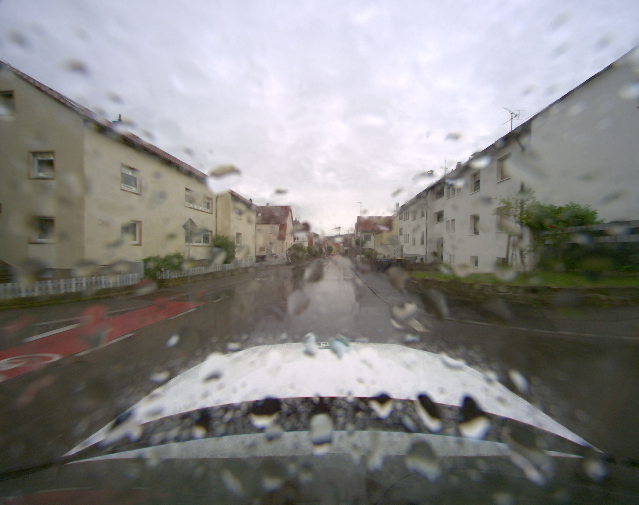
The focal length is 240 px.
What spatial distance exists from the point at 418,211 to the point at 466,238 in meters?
8.92

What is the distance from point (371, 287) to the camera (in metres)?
10.8

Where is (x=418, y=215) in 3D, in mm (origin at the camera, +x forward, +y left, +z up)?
(24586, -9765, 3658)

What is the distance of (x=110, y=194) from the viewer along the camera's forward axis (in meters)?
11.7

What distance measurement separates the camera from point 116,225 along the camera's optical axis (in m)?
12.0

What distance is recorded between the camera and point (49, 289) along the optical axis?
25.5 feet

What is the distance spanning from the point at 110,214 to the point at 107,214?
17 cm

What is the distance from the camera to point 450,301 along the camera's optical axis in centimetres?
697

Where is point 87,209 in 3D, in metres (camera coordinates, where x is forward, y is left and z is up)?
(10.58, 10.48, 1.80)

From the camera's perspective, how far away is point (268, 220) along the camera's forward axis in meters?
43.5

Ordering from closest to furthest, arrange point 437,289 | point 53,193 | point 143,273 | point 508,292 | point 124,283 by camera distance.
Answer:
point 508,292 → point 437,289 → point 124,283 → point 143,273 → point 53,193

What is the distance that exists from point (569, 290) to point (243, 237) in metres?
24.8

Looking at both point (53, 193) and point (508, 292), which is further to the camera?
point (53, 193)

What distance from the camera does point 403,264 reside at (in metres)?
18.5

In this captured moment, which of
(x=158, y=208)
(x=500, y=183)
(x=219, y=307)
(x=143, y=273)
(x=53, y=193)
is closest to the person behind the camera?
(x=143, y=273)

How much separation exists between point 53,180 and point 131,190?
9.45ft

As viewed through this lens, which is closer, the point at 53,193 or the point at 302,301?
the point at 302,301

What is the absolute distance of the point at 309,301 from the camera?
755 cm

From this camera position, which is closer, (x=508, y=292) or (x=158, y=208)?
(x=508, y=292)

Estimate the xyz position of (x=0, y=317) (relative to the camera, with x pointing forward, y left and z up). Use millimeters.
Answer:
(5846, 7921, -1609)

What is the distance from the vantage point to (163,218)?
15191 millimetres

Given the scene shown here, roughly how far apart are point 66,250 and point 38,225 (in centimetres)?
199

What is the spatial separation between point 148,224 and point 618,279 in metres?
19.8
